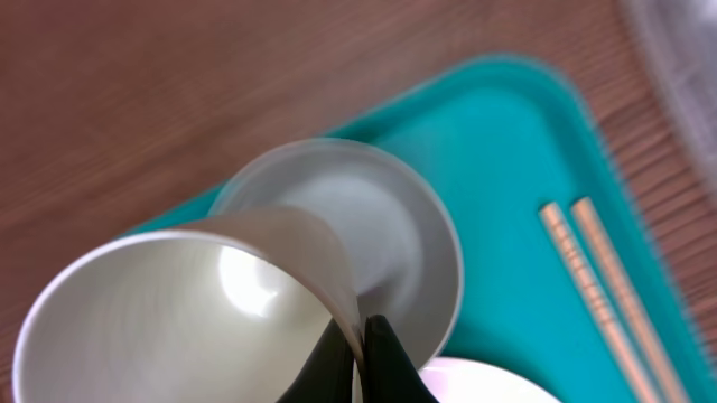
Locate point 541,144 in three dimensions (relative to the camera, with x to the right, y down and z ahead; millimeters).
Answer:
(102, -32, 203)

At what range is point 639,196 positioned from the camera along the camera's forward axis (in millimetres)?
202

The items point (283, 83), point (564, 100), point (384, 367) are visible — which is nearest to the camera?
point (384, 367)

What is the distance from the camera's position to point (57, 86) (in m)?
0.226

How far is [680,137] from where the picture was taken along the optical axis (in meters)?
0.200

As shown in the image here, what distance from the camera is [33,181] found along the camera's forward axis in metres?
0.228

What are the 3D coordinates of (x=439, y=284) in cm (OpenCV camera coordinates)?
(4.5, 4.6, 20.2)

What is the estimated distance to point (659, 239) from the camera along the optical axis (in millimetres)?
202

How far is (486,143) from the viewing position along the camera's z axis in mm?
205

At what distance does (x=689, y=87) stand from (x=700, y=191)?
0.057 metres

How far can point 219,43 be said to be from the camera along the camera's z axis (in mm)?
218

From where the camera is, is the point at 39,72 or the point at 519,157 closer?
the point at 519,157

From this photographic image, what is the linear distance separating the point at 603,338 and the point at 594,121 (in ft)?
0.402

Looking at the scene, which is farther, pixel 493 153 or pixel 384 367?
pixel 493 153

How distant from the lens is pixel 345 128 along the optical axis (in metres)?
0.208

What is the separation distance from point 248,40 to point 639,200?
9.61 inches

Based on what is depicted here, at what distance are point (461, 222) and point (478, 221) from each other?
0.010 metres

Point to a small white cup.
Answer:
(168,325)
